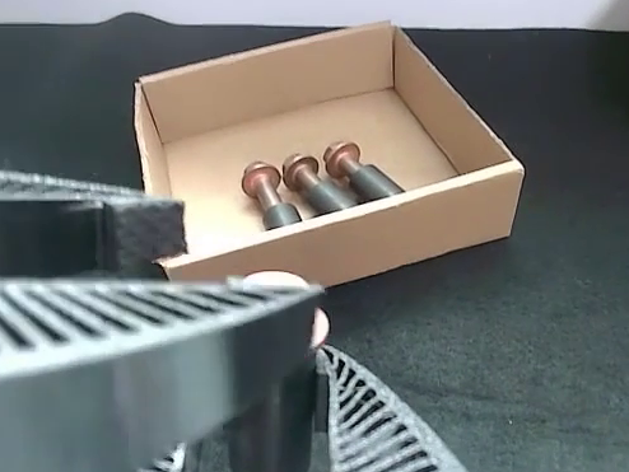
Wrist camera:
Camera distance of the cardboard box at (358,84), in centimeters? 36.9
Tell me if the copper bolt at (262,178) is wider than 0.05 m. Nope
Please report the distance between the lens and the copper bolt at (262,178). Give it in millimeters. 317
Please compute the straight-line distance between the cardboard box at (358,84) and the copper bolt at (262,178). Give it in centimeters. 10.4
